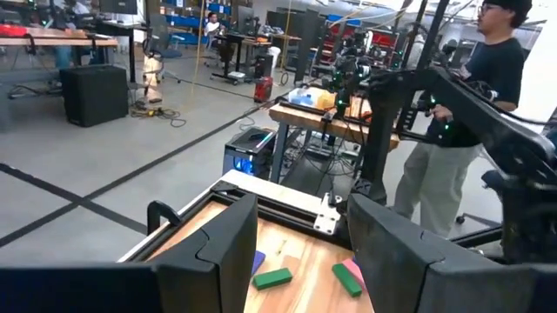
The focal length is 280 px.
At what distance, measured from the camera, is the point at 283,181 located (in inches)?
83.64

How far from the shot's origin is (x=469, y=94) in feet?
1.494

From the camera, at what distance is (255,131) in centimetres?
221.0

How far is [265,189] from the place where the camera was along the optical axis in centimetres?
85.1

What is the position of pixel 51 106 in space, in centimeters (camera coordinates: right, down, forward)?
(-279.9, -64.1, 341.4)

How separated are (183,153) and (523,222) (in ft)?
9.212

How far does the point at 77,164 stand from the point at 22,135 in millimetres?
848

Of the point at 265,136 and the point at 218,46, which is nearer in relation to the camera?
the point at 265,136

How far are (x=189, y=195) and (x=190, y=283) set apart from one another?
232.4cm

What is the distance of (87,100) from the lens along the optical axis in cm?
294.2

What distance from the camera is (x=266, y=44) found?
5018 mm

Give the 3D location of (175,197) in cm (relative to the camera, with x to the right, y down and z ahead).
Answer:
(-81.7, 30.4, 219.0)

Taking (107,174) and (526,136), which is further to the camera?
(107,174)

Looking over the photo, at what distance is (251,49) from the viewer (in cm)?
539.5

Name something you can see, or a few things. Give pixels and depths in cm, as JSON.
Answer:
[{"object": "person", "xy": [452, 148], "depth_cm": 137.8}]

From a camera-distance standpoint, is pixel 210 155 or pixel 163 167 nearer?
pixel 163 167

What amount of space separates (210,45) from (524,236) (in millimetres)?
5910

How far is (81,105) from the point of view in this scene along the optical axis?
114.69 inches
